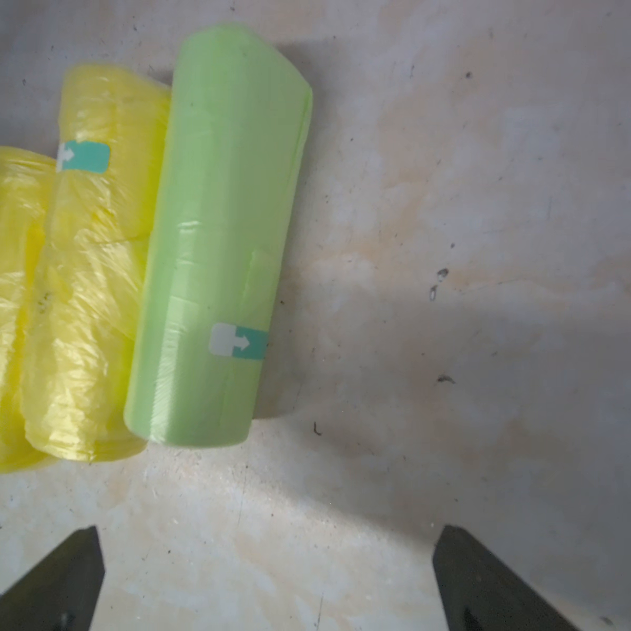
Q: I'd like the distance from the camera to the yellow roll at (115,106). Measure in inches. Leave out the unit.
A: 4.9
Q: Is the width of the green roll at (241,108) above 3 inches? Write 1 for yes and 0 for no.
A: 0
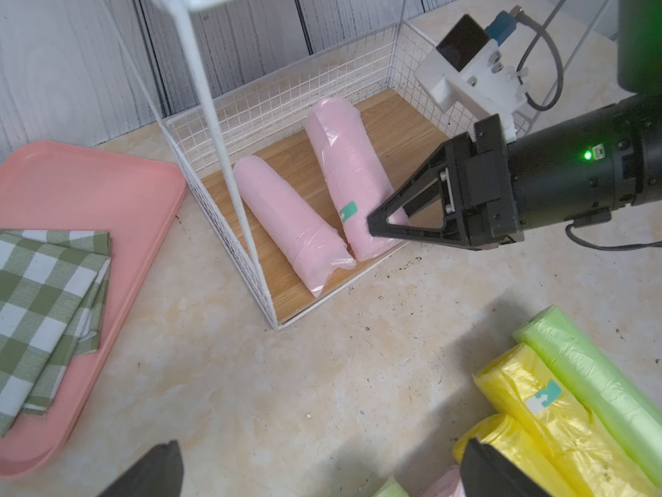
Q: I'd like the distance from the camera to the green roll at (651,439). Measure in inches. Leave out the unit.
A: 8.4
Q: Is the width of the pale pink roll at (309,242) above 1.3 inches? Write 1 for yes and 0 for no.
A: 1
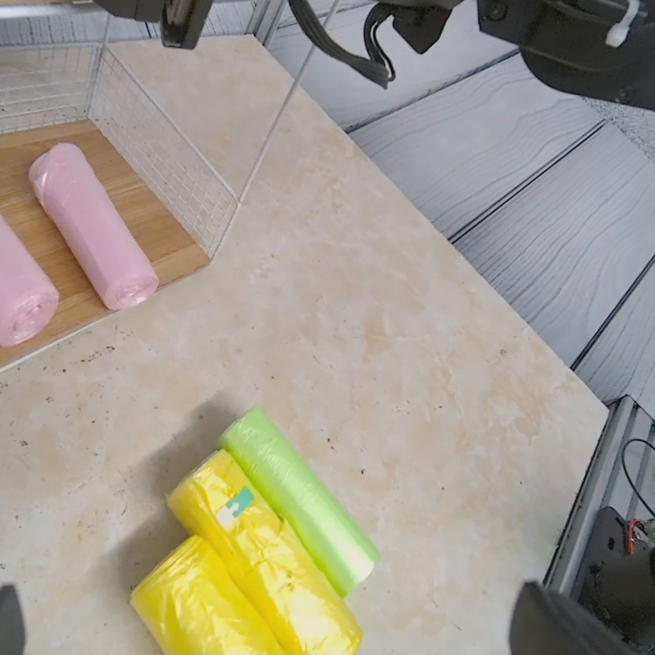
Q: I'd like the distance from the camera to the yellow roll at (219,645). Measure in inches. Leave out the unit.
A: 11.2
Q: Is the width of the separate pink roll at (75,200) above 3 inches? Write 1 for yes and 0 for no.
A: 0
